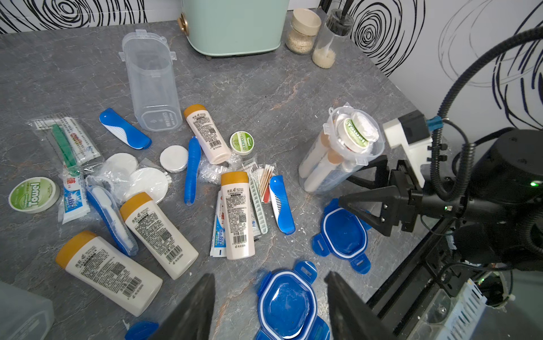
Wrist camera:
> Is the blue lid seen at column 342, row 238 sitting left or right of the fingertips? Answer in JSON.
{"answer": "right"}
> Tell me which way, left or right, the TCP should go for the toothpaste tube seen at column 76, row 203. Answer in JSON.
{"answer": "left"}
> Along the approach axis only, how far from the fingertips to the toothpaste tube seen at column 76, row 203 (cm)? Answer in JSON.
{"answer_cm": 13.9}
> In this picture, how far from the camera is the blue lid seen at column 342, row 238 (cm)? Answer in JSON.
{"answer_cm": 32.9}
